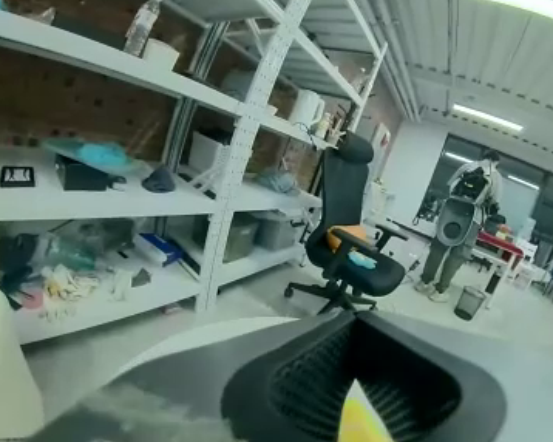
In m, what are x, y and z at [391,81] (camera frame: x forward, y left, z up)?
(2.824, -1.651, 2.133)

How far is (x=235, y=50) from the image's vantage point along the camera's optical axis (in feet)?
4.160

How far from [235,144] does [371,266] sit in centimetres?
90.0

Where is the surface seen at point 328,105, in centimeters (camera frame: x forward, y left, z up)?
(210.1, -47.3, 114.7)

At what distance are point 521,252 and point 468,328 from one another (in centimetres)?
100.4

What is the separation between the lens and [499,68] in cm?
153.9

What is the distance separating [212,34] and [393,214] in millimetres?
4319

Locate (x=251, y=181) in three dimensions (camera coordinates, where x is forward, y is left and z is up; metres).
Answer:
(1.557, 0.172, 0.256)

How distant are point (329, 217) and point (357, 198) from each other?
1.064 ft

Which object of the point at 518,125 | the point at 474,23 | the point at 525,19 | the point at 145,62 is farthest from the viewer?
the point at 518,125

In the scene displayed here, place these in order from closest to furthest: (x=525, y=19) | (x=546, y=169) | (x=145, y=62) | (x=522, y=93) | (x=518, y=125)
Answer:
(x=145, y=62)
(x=525, y=19)
(x=522, y=93)
(x=518, y=125)
(x=546, y=169)

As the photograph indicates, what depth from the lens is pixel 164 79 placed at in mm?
621

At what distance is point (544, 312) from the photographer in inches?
67.26

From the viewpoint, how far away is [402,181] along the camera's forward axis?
13.542 feet

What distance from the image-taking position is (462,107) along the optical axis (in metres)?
2.473

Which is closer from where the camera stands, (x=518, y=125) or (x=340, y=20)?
(x=340, y=20)

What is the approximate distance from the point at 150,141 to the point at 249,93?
28.82 inches

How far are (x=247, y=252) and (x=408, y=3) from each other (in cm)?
277.1

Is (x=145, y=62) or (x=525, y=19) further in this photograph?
(x=525, y=19)

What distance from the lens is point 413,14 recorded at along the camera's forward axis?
5.264 ft

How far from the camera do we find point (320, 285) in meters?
1.707

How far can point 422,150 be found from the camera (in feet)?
12.571
